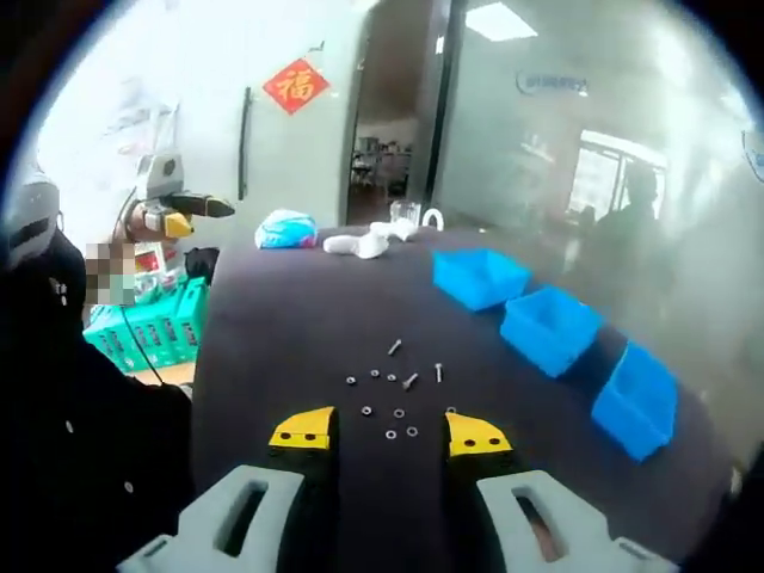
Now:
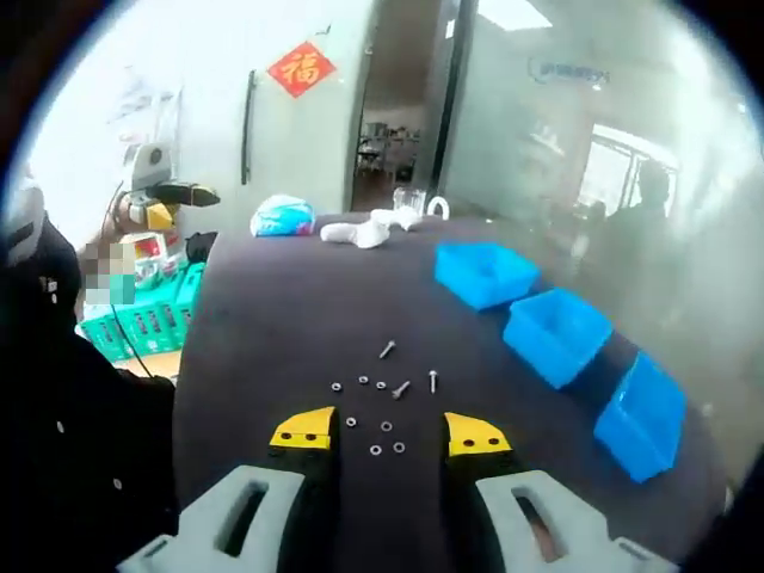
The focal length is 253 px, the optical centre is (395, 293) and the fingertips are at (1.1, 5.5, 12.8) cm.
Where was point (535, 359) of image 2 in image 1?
[530, 351]
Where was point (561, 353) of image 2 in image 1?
[555, 345]
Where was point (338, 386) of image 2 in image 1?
[352, 379]
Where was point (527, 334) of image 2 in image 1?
[521, 328]
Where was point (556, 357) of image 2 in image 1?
[551, 348]
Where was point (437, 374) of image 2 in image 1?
[443, 366]
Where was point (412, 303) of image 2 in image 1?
[413, 307]
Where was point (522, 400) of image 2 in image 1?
[520, 388]
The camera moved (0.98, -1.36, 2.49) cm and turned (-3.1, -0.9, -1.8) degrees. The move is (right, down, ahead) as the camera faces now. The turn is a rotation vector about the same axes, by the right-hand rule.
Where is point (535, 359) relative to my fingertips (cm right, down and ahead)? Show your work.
In image 1: (530, 351)
Lens distortion: significant, but it mostly cancels in the depth
Corrected for the turn = (530, 351) rotated by (3.1, 0.9, 1.8) degrees = (532, 341)
Shift in y = 341 - 359 = -18 px
Pixels from centre = 341 - 293 = 48 px
Depth = (focal length * move down - pixels from centre * move ahead) / shift = (253 * (-1.36) - 48 * 2.49) / (-18) = (-344.08 - 119.52) / (-18) = -463.6 / (-18) = 25.8 cm
Right of the camera: about 16.4 cm
Down from the camera: about 7.7 cm
From the fingertips = (right, down, depth) - fingertips = (16.4, 7.7, 25.8) - (1.1, 5.5, 12.8) = (15.3, 2.2, 13.0) cm
Is that point where the fingertips would close? no
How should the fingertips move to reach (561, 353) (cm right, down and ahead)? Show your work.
In image 1: (555, 345)
Lens distortion: too large to triangulate
Depth by eye: about 23.0 cm
Right of the camera: about 18.3 cm
Down from the camera: about 6.6 cm
From the fingertips = (right, down, depth) - fingertips = (18.3, 6.6, 23.0) - (1.1, 5.5, 12.8) = (17.2, 1.1, 10.2) cm
Is that point where the fingertips would close? no
